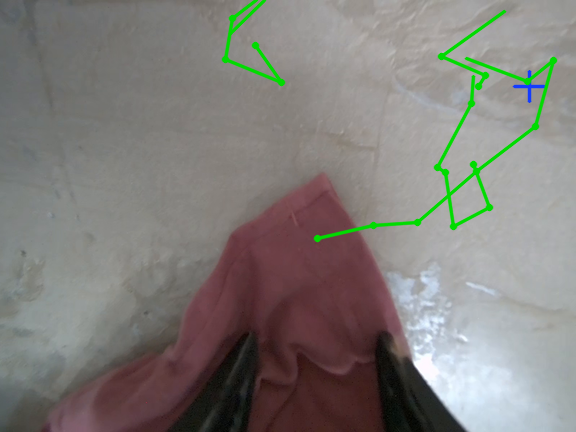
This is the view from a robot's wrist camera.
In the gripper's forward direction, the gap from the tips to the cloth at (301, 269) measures 0.4 inches.
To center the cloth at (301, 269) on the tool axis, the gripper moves 0.2 inches to the left and 1.1 inches up.
